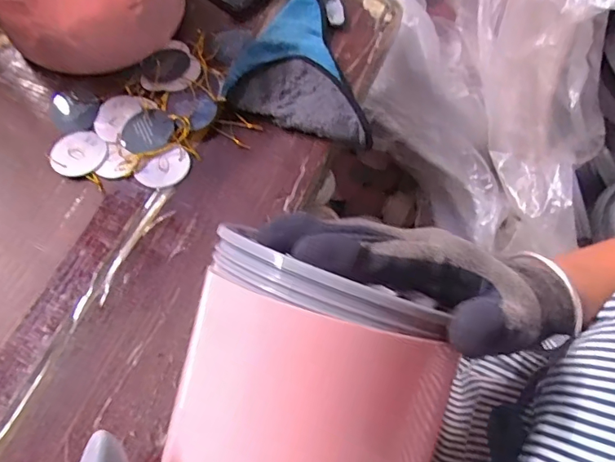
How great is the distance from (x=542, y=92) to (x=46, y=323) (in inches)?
22.31

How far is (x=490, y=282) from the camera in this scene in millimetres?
258

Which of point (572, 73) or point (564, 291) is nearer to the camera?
point (564, 291)

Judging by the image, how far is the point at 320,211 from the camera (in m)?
0.836

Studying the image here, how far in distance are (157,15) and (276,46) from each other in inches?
4.89

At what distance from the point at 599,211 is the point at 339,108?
1.370 ft

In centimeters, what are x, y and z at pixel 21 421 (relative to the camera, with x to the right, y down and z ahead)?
(-22.1, 14.7, 37.4)

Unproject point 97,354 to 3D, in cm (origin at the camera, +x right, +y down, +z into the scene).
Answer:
(-17.2, 10.1, 39.6)

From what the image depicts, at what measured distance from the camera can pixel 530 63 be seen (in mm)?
538

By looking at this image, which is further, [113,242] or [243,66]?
[243,66]

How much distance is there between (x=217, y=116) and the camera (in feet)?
1.607

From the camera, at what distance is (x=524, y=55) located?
1.753 feet

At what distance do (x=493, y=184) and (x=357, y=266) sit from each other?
471 mm

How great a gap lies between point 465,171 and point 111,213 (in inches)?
17.26

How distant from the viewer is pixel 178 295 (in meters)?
0.420

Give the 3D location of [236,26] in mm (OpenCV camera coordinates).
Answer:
(-83, -236, 559)

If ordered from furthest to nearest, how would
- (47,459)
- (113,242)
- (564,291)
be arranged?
1. (113,242)
2. (47,459)
3. (564,291)

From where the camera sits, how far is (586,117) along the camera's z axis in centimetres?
58.2

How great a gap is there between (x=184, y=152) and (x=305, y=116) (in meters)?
0.125

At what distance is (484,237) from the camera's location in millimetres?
635

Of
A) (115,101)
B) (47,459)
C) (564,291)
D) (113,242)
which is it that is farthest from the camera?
(115,101)

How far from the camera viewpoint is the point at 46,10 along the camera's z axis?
42.7cm

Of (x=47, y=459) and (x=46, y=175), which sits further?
(x=46, y=175)
